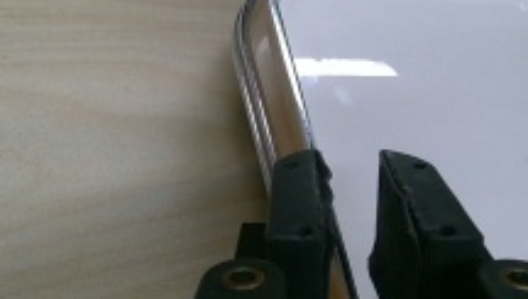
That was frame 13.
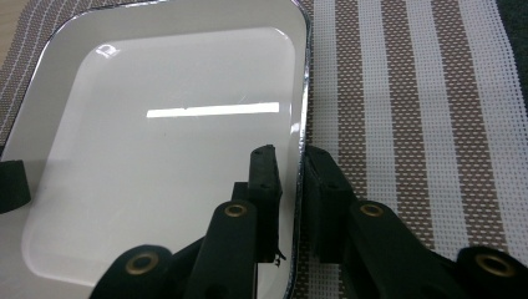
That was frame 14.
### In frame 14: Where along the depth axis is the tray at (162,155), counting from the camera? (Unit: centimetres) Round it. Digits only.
12

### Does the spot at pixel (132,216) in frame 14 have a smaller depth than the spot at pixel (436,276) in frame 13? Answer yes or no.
no

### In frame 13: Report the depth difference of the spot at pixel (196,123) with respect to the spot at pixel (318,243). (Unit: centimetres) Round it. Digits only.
8

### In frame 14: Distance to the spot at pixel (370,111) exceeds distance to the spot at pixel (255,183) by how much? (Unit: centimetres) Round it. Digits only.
4

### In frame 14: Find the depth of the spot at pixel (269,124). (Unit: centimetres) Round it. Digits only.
12

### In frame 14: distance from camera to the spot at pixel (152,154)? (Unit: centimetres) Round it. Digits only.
13

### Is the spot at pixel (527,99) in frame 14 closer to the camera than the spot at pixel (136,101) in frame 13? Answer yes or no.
yes

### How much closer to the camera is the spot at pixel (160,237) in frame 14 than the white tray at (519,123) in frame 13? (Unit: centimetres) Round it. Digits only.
8

